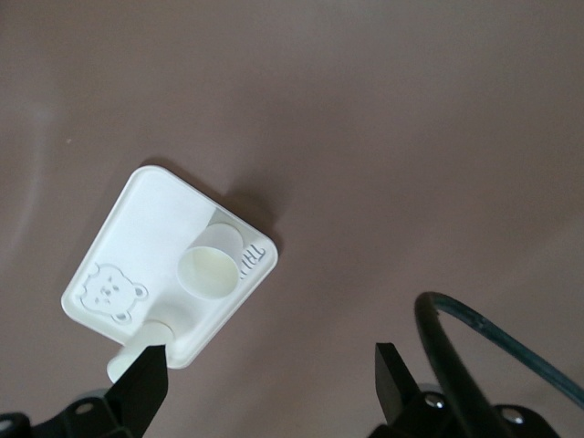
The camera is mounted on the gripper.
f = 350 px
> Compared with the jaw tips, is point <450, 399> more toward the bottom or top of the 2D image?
bottom
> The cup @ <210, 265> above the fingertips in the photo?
yes
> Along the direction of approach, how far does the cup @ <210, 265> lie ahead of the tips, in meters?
~0.264 m
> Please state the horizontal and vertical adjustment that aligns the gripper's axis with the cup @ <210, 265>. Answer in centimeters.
left: 8.8 cm / down: 2.5 cm
